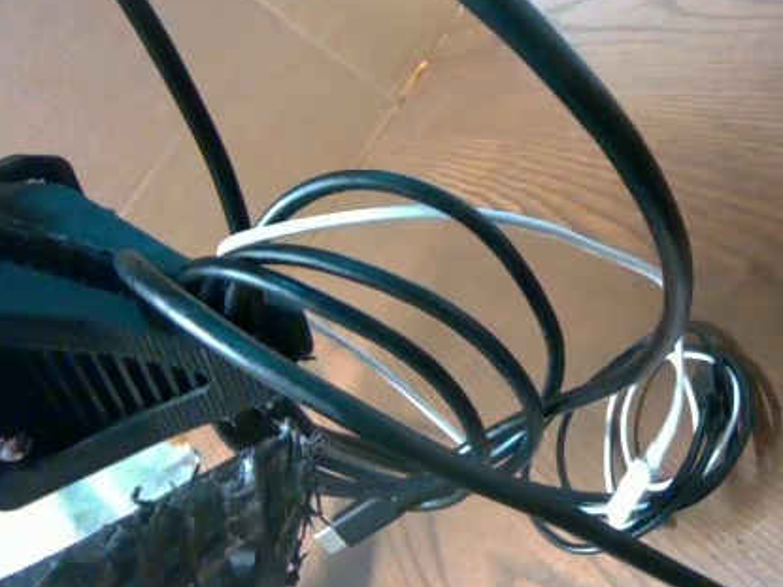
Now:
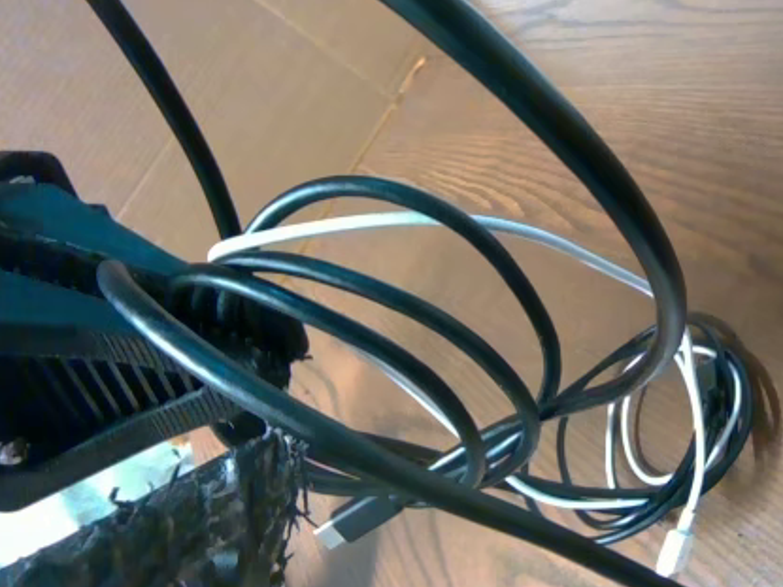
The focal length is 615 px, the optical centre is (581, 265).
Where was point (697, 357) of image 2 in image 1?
[694, 363]
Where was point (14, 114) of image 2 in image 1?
[17, 113]
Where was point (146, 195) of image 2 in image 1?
[146, 196]
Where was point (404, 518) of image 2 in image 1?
[403, 522]
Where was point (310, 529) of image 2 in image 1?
[317, 530]
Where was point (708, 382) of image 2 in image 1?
[706, 386]
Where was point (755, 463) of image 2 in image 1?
[756, 470]
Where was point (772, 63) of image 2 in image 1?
[774, 70]
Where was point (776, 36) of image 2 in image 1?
[778, 44]
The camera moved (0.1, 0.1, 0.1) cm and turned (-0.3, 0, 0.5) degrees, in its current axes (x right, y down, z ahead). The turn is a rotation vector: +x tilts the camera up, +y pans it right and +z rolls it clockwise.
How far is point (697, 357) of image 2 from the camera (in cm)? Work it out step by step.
Same point in image 1: (694, 363)
Lens distortion: small
With the camera's turn undone = (694, 363) rotated by (0.3, 0, -0.5) degrees = (695, 359)
Parallax in x = 695 - 697 = -2 px, too small to triangulate
Estimated depth: about 32.3 cm
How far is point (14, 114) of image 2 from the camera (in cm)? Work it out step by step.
Same point in image 1: (17, 113)
Lens distortion: small
With the camera's turn undone = (17, 113) rotated by (0.3, 0, -0.5) degrees = (15, 115)
Parallax in x = 15 - 14 = 1 px, too small to triangulate
Estimated depth: about 70.5 cm
